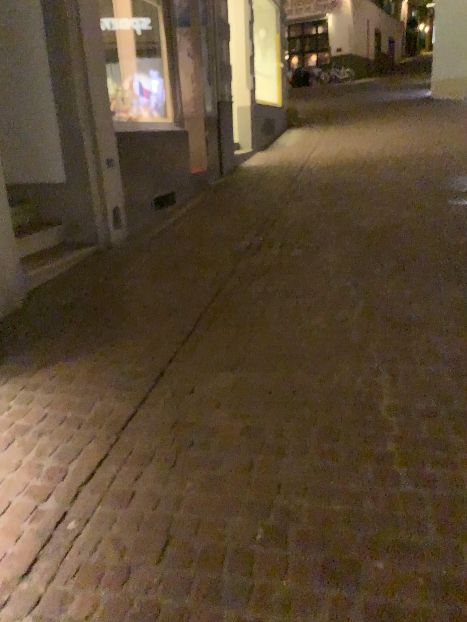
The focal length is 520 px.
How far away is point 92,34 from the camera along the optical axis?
4125mm

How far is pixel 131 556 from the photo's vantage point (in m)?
1.63

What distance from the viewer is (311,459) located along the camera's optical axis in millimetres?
1968

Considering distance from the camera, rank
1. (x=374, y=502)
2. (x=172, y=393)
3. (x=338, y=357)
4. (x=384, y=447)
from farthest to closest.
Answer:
(x=338, y=357) → (x=172, y=393) → (x=384, y=447) → (x=374, y=502)

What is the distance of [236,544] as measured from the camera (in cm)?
164

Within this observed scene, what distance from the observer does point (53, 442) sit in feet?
7.21

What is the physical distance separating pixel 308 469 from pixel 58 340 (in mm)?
1752

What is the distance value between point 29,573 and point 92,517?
0.26m

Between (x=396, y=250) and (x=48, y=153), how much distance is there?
116 inches

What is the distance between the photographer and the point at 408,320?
300 centimetres

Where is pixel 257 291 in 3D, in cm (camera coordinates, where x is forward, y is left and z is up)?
(357, -17, 9)

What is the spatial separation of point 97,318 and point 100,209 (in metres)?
1.48

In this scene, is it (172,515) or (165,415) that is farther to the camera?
(165,415)

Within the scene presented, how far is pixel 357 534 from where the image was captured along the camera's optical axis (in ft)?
5.36

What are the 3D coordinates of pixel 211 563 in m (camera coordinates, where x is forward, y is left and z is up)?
(1.58, 0.06, -0.79)

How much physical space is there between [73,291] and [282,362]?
1774 mm

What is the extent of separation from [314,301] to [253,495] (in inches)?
68.1

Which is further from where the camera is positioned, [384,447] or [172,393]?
[172,393]

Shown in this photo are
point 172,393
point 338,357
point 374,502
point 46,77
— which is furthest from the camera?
point 46,77

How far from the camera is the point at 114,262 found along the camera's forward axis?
169 inches

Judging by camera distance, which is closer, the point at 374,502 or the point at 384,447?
the point at 374,502

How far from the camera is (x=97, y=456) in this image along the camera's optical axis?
6.90ft

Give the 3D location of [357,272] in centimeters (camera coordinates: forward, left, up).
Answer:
(378, -91, 23)
